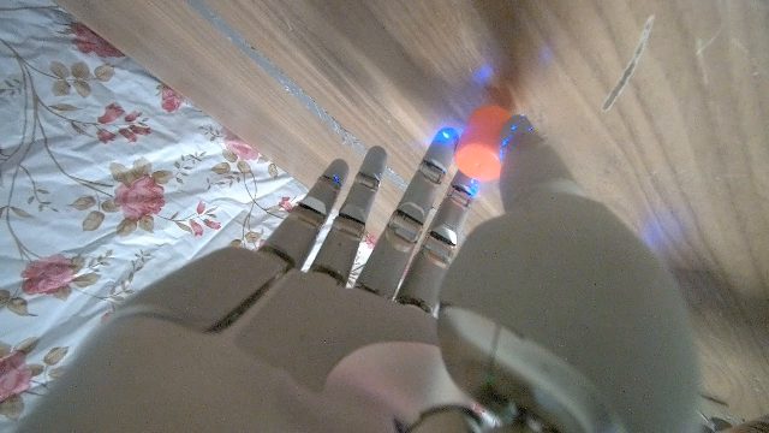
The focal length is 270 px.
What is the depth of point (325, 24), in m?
0.158
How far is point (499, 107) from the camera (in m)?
0.142
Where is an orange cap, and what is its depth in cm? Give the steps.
Pixel: (486, 140)
Edge pixels: (475, 178), (488, 105)
Apparent size = sqrt((488 - 475)^2 + (178 - 105)^2) = 74 px
Physical size: about 3.7 cm
Distance from the camera = focal length * physical size / apparent size = 270 * 3.7 / 74 = 13.5 cm
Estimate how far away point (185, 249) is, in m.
0.408
